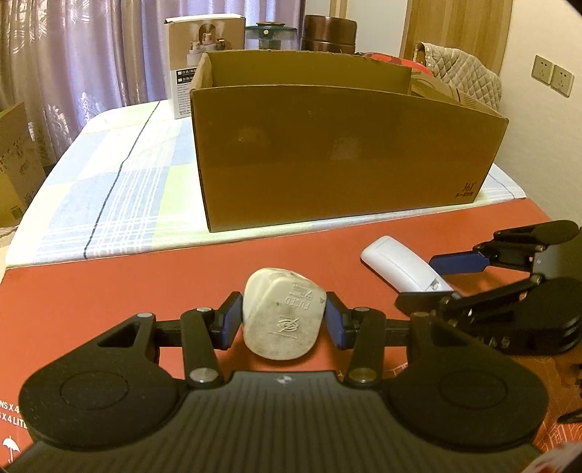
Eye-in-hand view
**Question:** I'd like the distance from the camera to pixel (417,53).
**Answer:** 53.8 cm

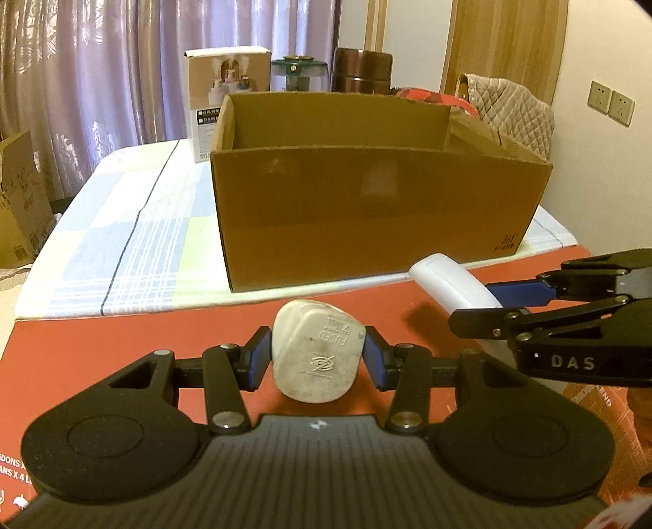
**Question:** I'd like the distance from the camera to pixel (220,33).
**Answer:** 99.4 cm

